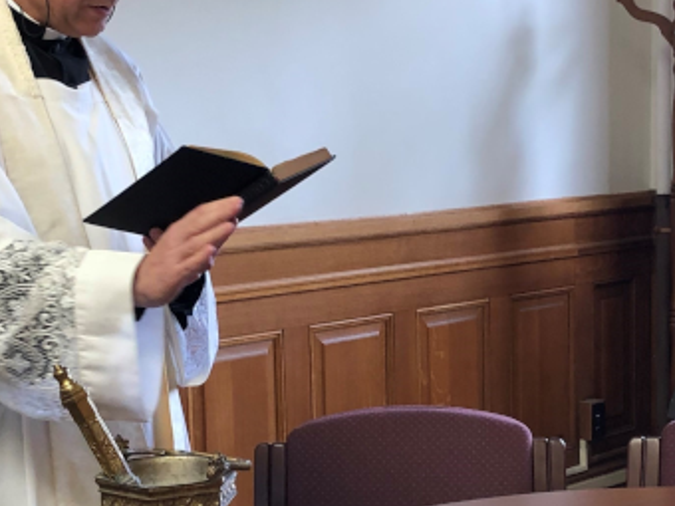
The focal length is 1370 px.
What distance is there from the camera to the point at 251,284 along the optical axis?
11.8ft

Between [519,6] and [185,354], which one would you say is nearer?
[185,354]

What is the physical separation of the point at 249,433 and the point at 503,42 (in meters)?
1.54

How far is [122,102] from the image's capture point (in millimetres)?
2054

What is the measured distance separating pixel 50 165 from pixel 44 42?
0.67 ft

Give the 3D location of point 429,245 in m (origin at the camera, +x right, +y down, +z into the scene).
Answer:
(0.28, -0.02, 4.11)

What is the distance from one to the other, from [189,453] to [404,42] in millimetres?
2691

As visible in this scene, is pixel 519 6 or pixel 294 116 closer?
pixel 294 116

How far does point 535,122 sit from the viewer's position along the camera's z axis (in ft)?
14.6

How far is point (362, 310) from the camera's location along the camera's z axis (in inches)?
154

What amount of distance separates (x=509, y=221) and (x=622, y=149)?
2.27 ft

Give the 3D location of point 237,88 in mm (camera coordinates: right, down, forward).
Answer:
(-259, -426, 3567)

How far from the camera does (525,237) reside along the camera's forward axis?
4.42m

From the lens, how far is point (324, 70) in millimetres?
3785

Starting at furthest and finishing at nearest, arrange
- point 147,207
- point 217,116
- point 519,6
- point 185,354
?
point 519,6 > point 217,116 > point 185,354 > point 147,207

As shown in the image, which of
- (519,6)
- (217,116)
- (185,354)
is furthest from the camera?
(519,6)

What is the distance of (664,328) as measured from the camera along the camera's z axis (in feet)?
15.7

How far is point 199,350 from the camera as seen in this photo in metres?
2.03

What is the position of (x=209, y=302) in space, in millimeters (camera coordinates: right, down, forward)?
(-194, 76, 2079)

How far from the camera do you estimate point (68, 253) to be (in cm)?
165

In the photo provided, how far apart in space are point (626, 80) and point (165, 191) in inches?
137

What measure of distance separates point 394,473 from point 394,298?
5.60 ft

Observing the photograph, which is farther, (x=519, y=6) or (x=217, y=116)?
(x=519, y=6)
